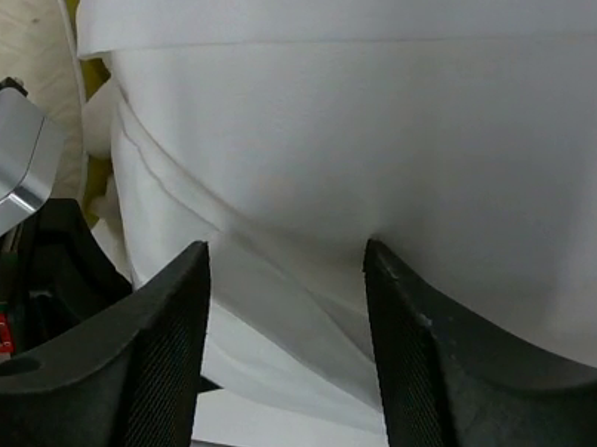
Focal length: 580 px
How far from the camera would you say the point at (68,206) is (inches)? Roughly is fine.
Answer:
9
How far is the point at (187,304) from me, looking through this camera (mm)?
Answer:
120
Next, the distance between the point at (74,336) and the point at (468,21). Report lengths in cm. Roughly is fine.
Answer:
9
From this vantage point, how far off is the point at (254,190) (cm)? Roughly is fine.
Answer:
14
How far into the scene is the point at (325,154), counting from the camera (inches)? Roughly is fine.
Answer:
5
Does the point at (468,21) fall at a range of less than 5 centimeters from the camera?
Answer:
nope
